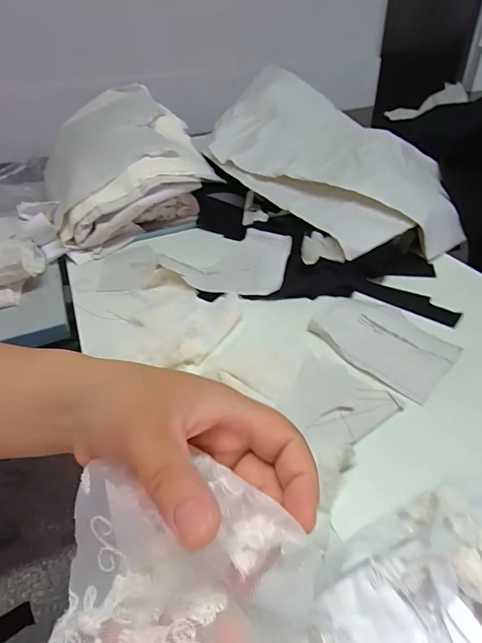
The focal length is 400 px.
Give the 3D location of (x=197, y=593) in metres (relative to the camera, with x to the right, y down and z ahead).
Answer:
(-0.017, 0.105, 0.155)

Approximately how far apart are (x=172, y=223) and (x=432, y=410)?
53.1 cm

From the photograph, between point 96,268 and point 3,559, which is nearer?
point 96,268

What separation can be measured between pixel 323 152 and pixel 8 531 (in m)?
1.18

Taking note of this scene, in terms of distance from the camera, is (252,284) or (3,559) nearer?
(252,284)

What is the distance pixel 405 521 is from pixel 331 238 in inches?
15.81

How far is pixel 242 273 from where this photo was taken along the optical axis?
56.6 centimetres

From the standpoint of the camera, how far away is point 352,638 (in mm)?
174

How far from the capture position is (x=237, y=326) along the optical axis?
1.639 feet

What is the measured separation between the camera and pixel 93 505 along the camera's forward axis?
0.604ft

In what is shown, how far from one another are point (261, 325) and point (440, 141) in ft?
2.12

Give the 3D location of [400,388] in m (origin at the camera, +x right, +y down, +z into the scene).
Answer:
(0.161, 0.067, 0.403)

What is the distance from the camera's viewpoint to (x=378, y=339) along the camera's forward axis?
46.2cm

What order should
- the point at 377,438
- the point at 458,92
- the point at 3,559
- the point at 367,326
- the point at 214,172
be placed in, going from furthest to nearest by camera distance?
the point at 458,92 → the point at 3,559 → the point at 214,172 → the point at 367,326 → the point at 377,438

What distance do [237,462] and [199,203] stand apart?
0.61m

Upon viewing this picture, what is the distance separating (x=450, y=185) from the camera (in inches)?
34.75

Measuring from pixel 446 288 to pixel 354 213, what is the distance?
0.542 feet

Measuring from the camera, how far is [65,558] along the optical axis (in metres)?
1.01

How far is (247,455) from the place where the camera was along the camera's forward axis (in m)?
0.20

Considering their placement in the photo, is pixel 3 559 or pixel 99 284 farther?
pixel 3 559

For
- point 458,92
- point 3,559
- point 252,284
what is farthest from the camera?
point 458,92

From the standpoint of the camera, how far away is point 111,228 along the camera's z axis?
656 mm

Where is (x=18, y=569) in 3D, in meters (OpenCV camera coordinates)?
(-0.552, 0.614, 0.991)
